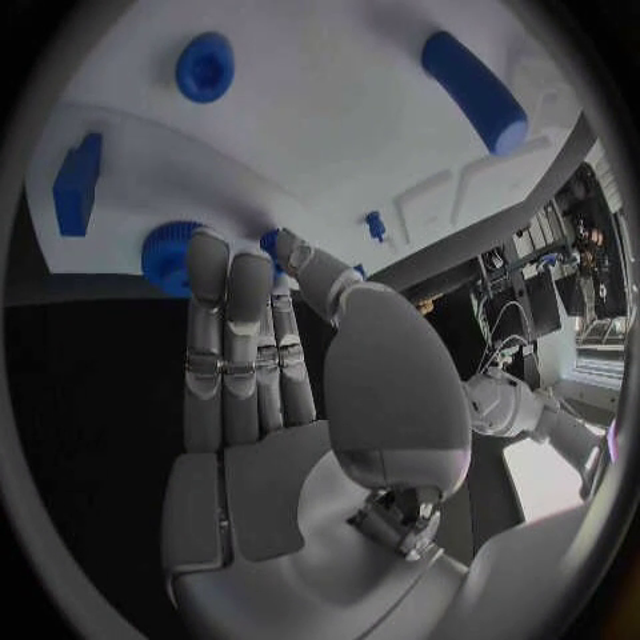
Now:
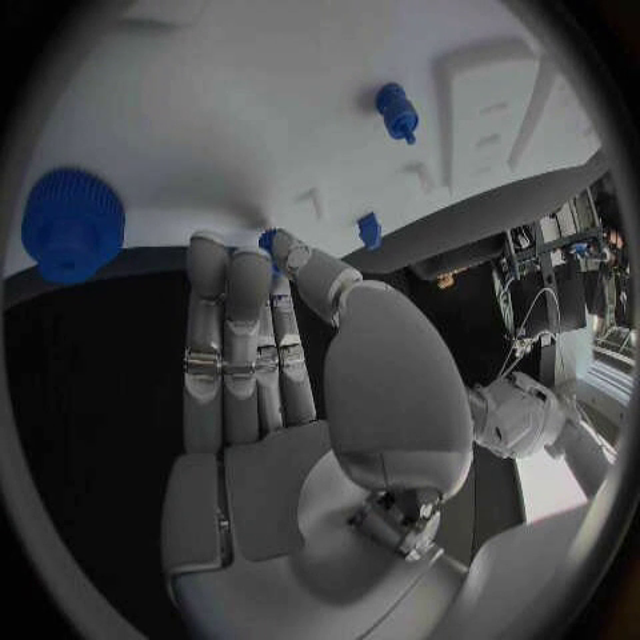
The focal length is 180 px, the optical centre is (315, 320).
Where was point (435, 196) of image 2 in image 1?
[404, 249]
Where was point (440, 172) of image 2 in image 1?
[406, 237]
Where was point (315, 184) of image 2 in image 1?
[332, 251]
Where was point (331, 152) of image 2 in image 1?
[344, 237]
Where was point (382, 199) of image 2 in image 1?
[369, 255]
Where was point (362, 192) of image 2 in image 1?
[357, 253]
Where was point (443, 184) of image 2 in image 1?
[408, 242]
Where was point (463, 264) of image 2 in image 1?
[441, 290]
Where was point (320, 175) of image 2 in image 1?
[336, 247]
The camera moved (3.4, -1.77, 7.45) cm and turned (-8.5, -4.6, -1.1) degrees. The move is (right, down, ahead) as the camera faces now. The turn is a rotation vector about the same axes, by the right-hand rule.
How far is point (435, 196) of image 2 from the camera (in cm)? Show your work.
In image 1: (404, 249)
Lens distortion: too large to triangulate
Depth ≈ 13.5 cm
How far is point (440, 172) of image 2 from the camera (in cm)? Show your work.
In image 1: (406, 237)
Lens distortion: too large to triangulate
Depth ≈ 9.9 cm
